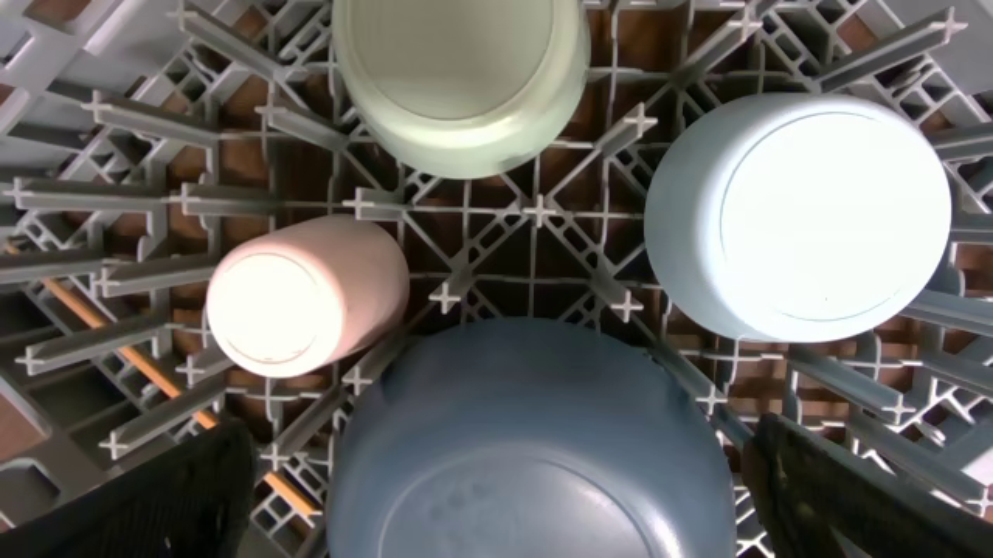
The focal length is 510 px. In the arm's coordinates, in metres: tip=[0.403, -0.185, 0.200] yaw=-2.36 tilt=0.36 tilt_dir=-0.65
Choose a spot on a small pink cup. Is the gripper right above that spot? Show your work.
Small pink cup: at (307, 292)
Spot straight below the gripper: (509, 332)
Offset right in the image: about -0.076 m
Offset up in the image: about 0.021 m
Image right, in the arm's axes = (cos(yaw), sin(yaw)) = (cos(-2.36), sin(-2.36)) = (-0.710, -0.704)
Image up, in the arm's axes = (-sin(yaw), cos(yaw)) = (0.704, -0.710)
Move = offset right * image right + offset up * image up = -0.076 * (-0.710, -0.704) + 0.021 * (0.704, -0.710) = (0.069, 0.039) m
Target = tip + move = (0.403, -0.185) + (0.069, 0.039) = (0.472, -0.146) m
Distance to move = sqrt(0.069^2 + 0.039^2) = 0.079 m
Lined up (within 0.02 m)? 0.079 >= 0.02, so no
